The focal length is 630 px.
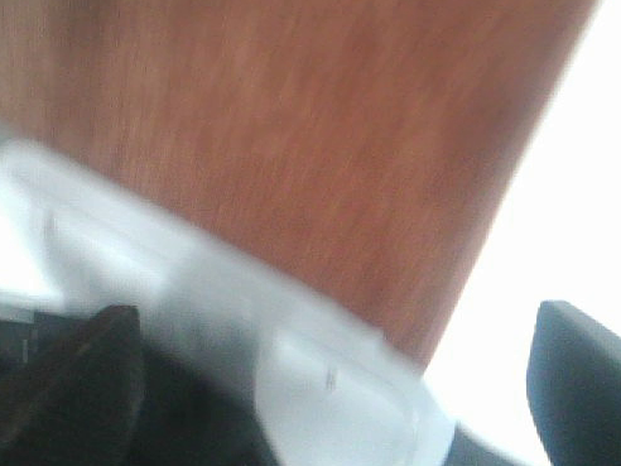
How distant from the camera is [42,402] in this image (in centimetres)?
8.7

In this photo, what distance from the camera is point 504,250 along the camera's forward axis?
0.710ft

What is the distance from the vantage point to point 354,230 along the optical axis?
0.230m

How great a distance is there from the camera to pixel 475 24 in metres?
0.188

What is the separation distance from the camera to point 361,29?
0.200 metres

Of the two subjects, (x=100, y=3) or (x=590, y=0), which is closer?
(x=590, y=0)

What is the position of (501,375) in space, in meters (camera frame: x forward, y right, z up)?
(0.236, 0.071, -0.052)

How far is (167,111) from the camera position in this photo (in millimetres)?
241

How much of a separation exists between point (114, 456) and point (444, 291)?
14.1 centimetres

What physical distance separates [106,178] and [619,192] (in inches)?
7.64

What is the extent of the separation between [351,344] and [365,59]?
0.109 meters

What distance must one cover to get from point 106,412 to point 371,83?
5.35 inches

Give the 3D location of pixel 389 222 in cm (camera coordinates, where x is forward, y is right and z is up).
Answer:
(22.4, 2.8, 0.4)

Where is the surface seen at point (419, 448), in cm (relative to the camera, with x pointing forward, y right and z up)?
(25.3, 4.3, -8.4)

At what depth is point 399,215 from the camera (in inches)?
8.72

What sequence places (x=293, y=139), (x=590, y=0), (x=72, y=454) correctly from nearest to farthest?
(x=72, y=454), (x=590, y=0), (x=293, y=139)

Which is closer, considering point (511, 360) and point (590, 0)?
point (590, 0)

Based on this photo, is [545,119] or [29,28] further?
[29,28]

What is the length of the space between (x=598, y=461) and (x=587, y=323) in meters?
0.022

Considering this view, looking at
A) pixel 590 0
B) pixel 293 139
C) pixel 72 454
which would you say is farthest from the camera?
pixel 293 139

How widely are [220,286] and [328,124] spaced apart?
3.24 inches

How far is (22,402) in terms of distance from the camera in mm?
85

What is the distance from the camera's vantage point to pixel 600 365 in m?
0.094
